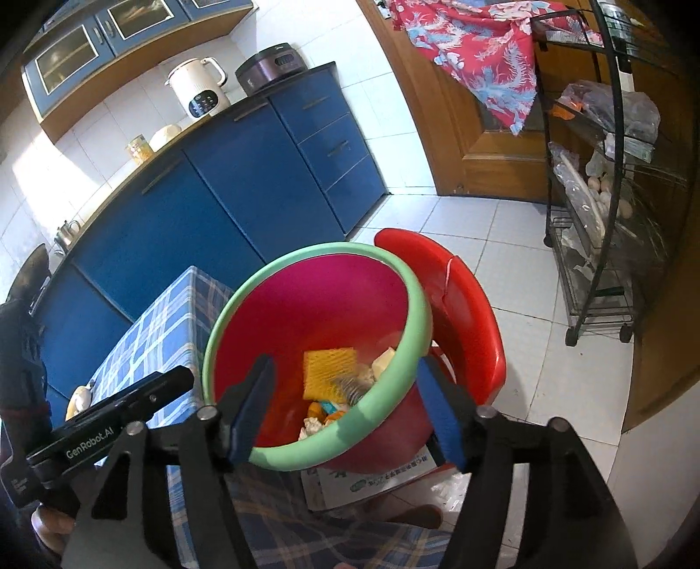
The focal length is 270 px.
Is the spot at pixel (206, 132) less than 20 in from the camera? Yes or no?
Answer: No
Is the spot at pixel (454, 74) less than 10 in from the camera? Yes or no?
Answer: No
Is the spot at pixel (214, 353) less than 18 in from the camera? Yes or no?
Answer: Yes
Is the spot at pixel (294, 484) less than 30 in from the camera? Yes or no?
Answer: Yes
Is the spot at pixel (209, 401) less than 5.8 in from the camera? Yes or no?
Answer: No
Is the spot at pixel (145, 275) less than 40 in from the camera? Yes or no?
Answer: Yes
